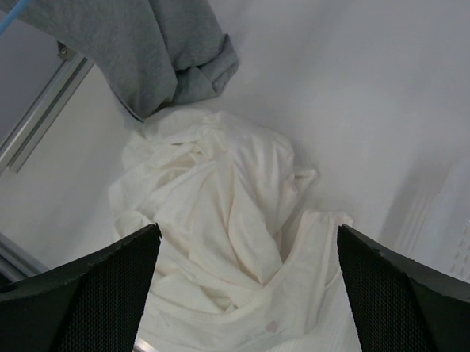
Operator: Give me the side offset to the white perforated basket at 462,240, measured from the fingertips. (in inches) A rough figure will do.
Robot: right: 10 inches
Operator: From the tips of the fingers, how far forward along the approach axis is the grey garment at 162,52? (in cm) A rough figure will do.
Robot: around 35 centimeters
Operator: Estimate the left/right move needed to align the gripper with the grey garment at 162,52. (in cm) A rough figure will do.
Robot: left: 12 centimeters
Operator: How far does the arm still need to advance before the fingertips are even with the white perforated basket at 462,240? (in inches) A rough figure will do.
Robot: around 4 inches
